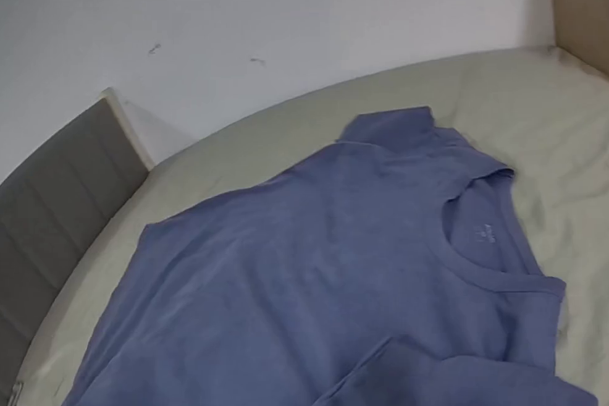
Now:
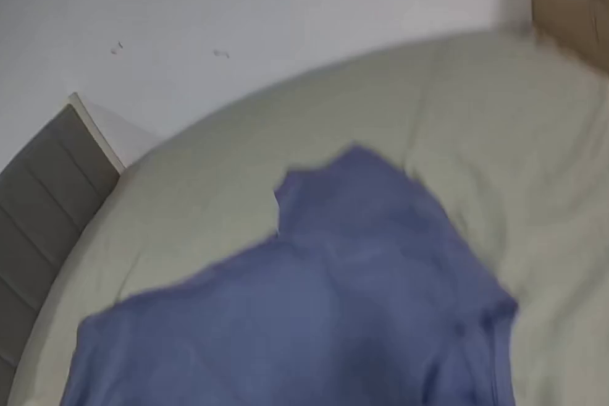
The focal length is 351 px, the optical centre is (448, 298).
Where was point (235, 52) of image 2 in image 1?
[272, 59]
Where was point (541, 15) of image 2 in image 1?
[564, 35]
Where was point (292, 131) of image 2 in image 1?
[329, 129]
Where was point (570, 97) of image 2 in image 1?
[594, 104]
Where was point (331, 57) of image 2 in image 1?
[365, 69]
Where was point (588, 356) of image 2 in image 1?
out of view
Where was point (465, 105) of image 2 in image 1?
[496, 109]
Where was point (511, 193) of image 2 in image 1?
[543, 178]
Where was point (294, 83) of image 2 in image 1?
[329, 91]
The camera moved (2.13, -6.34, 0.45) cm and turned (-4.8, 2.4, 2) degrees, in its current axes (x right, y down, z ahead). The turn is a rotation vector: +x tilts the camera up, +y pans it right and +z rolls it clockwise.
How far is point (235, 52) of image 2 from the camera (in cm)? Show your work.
Match in image 1: (272, 59)
Lens distortion: too large to triangulate
Estimated depth ~ 74.3 cm
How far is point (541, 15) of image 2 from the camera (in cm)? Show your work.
Match in image 1: (564, 35)
Lens distortion: too large to triangulate
Estimated depth ~ 75.1 cm
